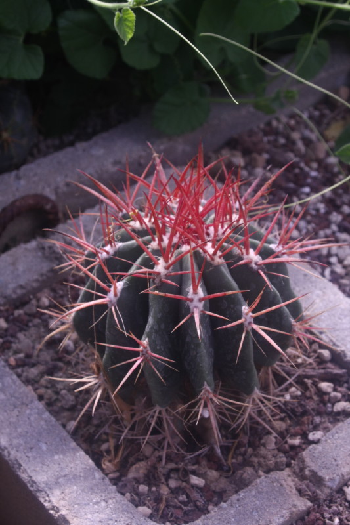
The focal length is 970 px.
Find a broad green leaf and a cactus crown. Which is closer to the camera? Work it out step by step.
Broad green leaf: pixel (86, 42), depth ≈ 124.4 cm
Cactus crown: pixel (187, 297), depth ≈ 81.7 cm
Compare the depths: 81.7 < 124.4
Answer: cactus crown
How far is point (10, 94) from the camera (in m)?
1.308
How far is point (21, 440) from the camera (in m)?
0.918
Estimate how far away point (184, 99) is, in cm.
126.6
